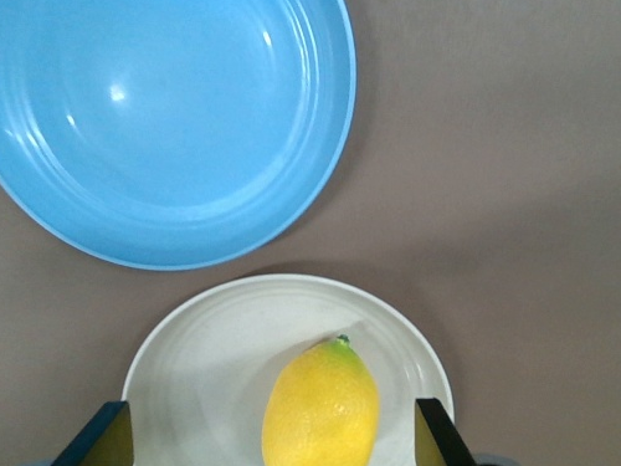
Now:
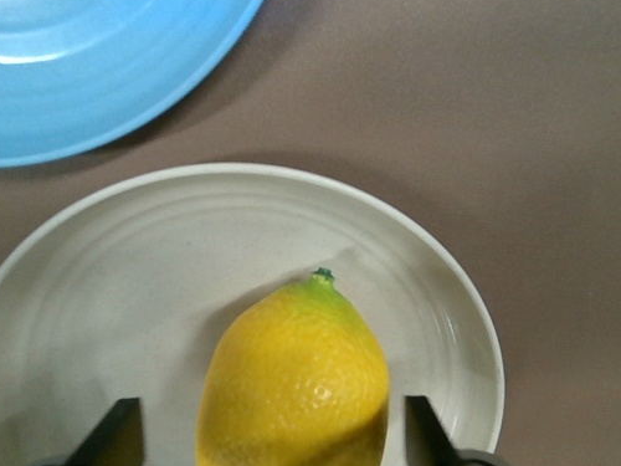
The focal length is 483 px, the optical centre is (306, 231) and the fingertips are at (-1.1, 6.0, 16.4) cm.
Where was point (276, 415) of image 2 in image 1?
[313, 419]
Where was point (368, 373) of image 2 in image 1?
[365, 398]
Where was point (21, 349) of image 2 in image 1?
[156, 371]
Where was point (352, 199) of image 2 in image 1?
[362, 297]
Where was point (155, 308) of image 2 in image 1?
[238, 350]
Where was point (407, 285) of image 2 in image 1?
[396, 346]
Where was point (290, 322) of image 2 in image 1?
[322, 366]
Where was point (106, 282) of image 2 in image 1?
[209, 333]
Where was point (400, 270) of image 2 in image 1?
[391, 337]
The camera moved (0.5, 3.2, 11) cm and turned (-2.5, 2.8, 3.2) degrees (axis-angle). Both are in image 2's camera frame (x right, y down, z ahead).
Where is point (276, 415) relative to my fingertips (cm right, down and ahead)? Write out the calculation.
Match in image 1: (313, 419)
Lens distortion: small, but there's too little parallax to triangulate reliably
Depth by eye ≈ 13.6 cm
Right of the camera = (x - centre x) × depth / focal length = (276 - 306) × 13.6 / 483 = -0.8 cm
Down from the camera = (y - centre y) × depth / focal length = (415 - 231) × 13.6 / 483 = 5.2 cm
From the fingertips = (right, down, depth) - fingertips = (-0.8, 5.2, 13.6) - (-1.1, 6.0, 16.4) = (0.3, -0.8, -2.8) cm
If I closed now, would that point be between the fingertips? maybe
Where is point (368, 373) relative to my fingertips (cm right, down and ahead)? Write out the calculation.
Match in image 1: (365, 398)
Lens distortion: small, but there's too little parallax to triangulate reliably
Depth by eye ≈ 14.6 cm
Right of the camera = (x - centre x) × depth / focal length = (368 - 306) × 14.6 / 483 = 1.9 cm
Down from the camera = (y - centre y) × depth / focal length = (373 - 231) × 14.6 / 483 = 4.3 cm
From the fingertips = (right, down, depth) - fingertips = (1.9, 4.3, 14.6) - (-1.1, 6.0, 16.4) = (3.0, -1.7, -1.8) cm
If I closed now, would that point be between the fingertips? no
